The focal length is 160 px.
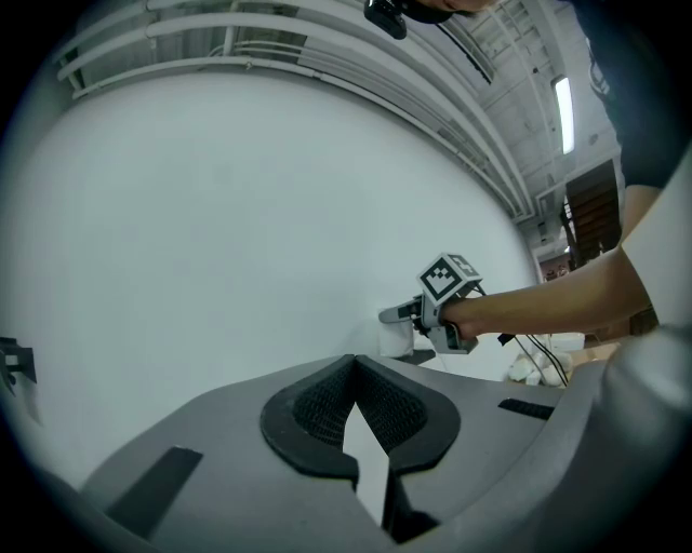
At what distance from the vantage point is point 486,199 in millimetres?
1252

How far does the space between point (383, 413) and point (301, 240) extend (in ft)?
1.119

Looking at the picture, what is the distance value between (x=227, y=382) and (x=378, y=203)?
1.951ft

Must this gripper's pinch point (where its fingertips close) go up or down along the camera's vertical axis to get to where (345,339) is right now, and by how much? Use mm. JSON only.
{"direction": "down", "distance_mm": 85}

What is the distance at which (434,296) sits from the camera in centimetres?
23.1

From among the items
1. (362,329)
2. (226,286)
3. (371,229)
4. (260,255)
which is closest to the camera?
(226,286)

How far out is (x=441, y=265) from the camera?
0.231 meters

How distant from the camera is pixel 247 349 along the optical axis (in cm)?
25.1

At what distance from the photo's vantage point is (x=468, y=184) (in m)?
1.102

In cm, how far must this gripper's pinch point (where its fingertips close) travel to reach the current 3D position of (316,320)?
22.5

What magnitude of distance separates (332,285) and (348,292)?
1.62 inches

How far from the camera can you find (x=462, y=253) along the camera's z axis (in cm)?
65.8

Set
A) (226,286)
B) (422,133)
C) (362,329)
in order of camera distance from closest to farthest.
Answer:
(226,286) < (362,329) < (422,133)

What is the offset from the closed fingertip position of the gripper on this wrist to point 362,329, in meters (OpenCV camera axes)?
(0.027, 0.071, 0.248)

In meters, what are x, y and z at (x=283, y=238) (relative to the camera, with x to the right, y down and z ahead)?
(-0.137, -0.080, 0.336)

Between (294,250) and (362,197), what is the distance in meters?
0.280

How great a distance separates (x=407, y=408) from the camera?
0.059m

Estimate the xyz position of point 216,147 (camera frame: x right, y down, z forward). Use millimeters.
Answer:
(-360, -354, 308)

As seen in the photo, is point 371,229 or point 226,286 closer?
point 226,286

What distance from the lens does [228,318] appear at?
0.824 ft

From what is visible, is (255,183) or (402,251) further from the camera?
(402,251)

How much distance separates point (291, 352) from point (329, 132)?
2.427ft

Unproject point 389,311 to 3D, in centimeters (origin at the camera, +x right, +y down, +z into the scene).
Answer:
(8.3, 7.1, 30.6)

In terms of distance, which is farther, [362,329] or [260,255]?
[362,329]

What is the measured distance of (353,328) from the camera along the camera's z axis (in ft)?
1.143

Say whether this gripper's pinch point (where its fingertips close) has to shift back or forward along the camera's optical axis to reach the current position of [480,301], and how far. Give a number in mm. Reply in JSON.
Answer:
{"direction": "forward", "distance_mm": 97}

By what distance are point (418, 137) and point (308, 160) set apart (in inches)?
42.51
